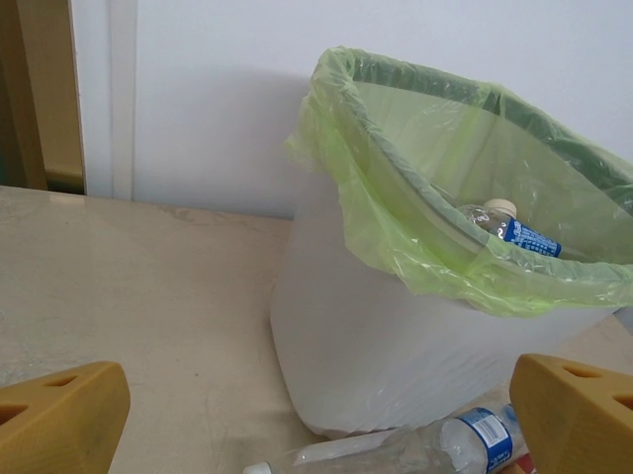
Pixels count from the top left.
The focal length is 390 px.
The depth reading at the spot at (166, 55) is 44.7 centimeters.
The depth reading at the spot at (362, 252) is 19.2 centimeters.
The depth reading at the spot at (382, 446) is 35.9 centimeters.
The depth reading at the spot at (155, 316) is 42.7 centimeters.
